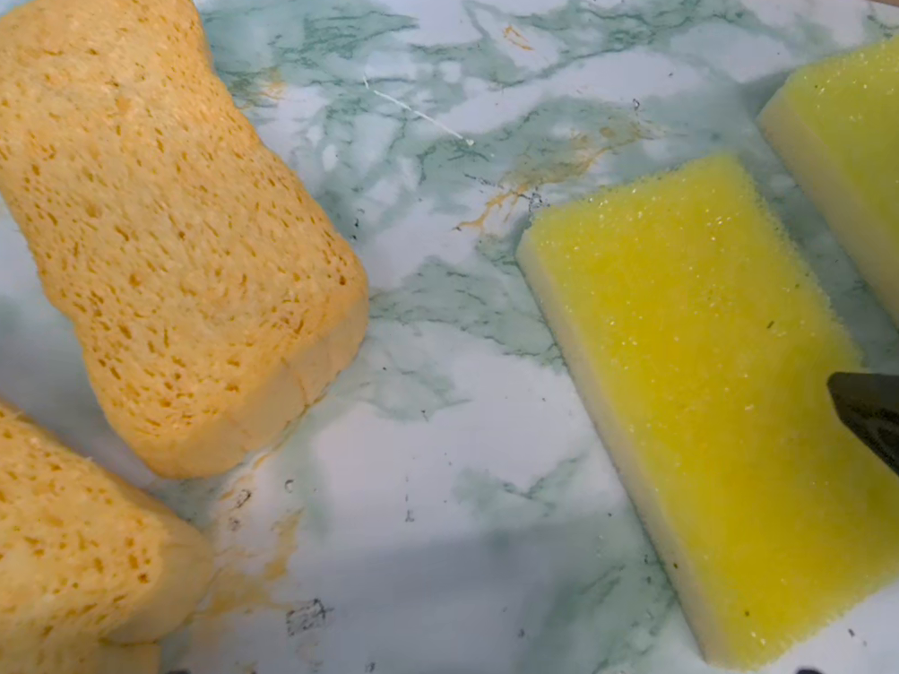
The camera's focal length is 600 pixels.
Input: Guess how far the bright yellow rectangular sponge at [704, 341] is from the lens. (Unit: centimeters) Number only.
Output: 15.9
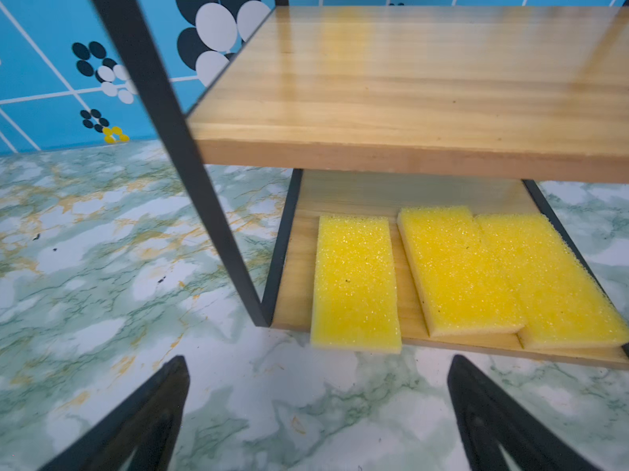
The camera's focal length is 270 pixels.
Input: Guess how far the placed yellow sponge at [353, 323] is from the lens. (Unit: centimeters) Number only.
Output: 20.0
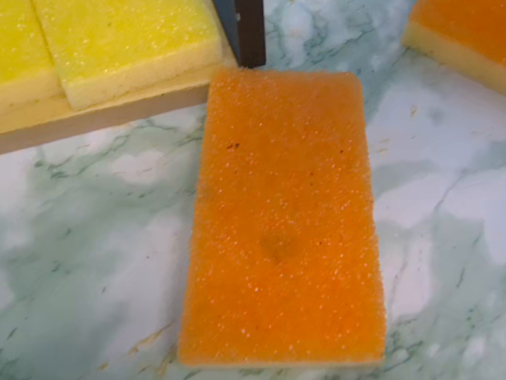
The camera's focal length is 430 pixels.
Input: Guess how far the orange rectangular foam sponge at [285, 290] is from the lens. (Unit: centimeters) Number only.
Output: 14.5
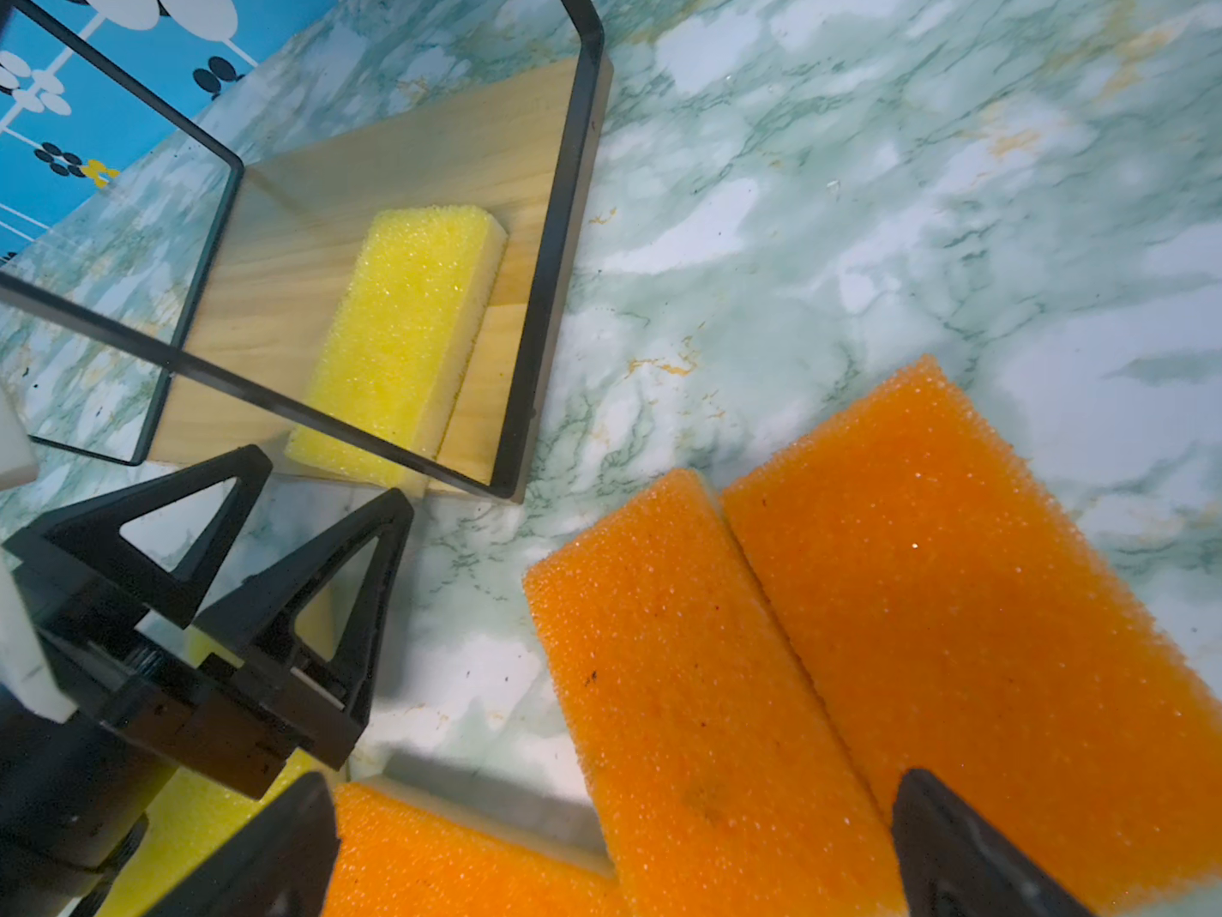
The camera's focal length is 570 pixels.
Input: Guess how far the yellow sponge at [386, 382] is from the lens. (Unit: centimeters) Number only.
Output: 23.3
